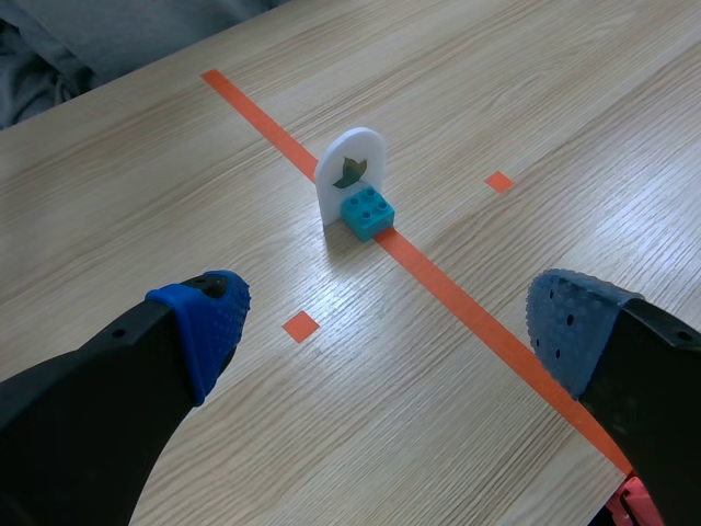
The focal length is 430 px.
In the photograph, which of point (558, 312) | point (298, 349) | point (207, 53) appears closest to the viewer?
point (558, 312)

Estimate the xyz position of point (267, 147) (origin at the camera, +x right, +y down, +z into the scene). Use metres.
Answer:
(-0.085, -0.123, 0.422)

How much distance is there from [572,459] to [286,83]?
440 mm

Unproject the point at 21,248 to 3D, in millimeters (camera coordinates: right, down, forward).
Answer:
(-291, -21, 371)

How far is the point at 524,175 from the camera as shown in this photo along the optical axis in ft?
1.27

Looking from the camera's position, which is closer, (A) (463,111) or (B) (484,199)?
(B) (484,199)

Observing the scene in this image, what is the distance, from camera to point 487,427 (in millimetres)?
276

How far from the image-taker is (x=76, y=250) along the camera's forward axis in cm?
36.7

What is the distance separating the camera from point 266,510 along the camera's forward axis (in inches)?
10.11

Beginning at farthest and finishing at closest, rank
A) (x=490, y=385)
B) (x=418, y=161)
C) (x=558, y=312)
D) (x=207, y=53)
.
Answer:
(x=207, y=53), (x=418, y=161), (x=490, y=385), (x=558, y=312)

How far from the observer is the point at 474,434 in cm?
27.4

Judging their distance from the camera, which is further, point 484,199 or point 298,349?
point 484,199

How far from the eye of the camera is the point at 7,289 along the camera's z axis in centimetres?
34.9

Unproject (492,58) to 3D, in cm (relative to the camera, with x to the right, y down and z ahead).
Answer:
(15.6, -24.1, 48.1)

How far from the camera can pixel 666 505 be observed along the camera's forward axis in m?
0.08

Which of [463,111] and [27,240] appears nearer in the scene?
[27,240]

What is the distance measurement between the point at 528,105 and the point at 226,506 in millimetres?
441

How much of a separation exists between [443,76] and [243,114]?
21.9cm

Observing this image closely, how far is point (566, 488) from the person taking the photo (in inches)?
10.05

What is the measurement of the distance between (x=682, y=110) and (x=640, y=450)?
47.1 centimetres

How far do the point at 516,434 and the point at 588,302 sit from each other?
8.25 inches

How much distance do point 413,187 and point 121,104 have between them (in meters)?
0.34

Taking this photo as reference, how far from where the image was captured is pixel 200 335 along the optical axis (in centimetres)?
9.6
